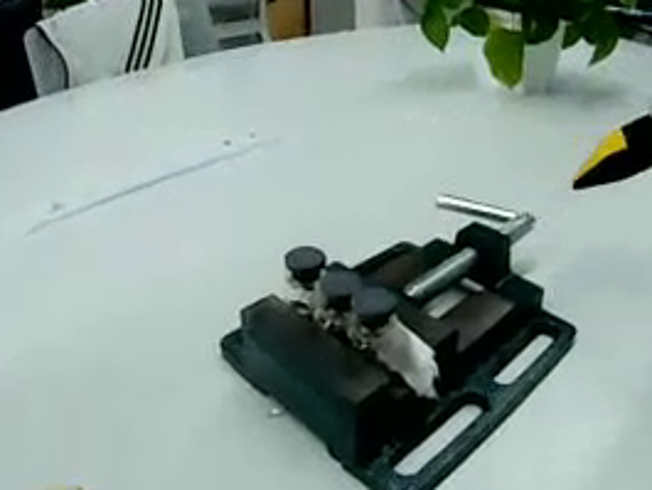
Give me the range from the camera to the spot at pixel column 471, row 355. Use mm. Approx. 240 millimetres
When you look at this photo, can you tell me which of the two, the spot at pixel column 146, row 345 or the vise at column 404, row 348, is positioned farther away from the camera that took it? The spot at pixel column 146, row 345
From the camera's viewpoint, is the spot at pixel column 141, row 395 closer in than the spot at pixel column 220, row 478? No
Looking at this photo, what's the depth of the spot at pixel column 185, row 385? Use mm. Approx. 256 millimetres
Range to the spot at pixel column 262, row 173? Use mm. Approx. 495 millimetres
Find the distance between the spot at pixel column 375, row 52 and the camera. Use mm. Approx. 1072 millimetres
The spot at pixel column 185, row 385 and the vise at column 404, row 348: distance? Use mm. Approx. 119 millimetres
